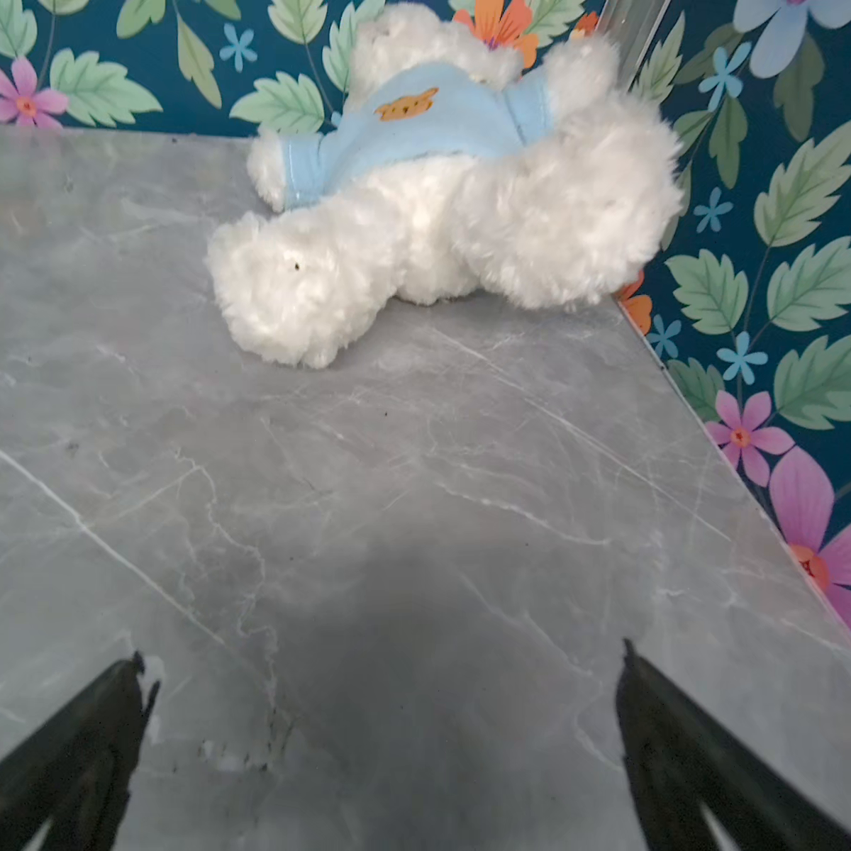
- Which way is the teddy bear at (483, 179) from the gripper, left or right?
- Right for the teddy bear at (483, 179).
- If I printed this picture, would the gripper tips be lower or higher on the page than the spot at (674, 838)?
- In the picture, the gripper tips appear higher than the spot at (674, 838).
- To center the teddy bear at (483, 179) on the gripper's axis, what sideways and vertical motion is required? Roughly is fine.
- Move the gripper 5 cm right and 8 cm up.
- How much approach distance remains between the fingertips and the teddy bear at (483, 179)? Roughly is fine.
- Estimated 17 cm.
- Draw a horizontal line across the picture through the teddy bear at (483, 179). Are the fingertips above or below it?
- In the picture, the fingertips are below the teddy bear at (483, 179).
